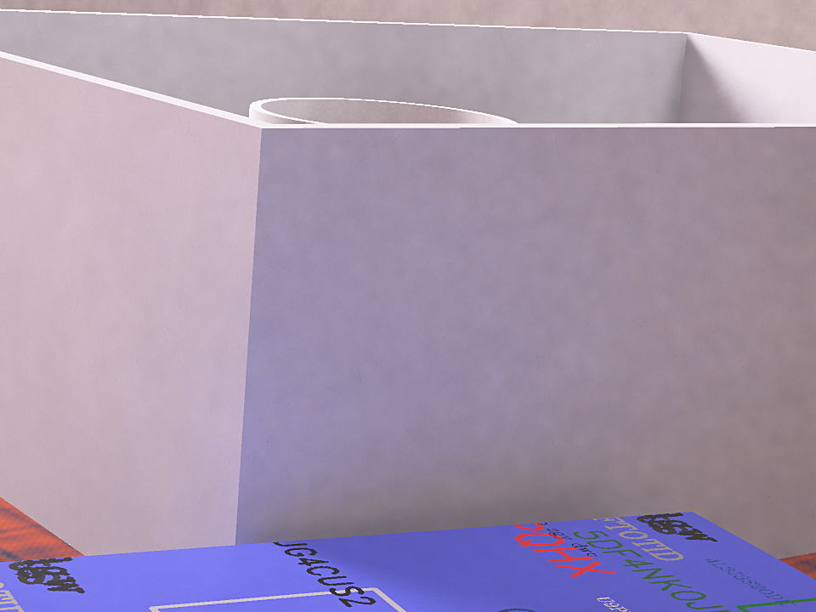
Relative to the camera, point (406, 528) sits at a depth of 47.9 centimeters.
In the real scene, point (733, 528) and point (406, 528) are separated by 11.0 centimeters, point to point.
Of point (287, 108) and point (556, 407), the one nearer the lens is point (556, 407).
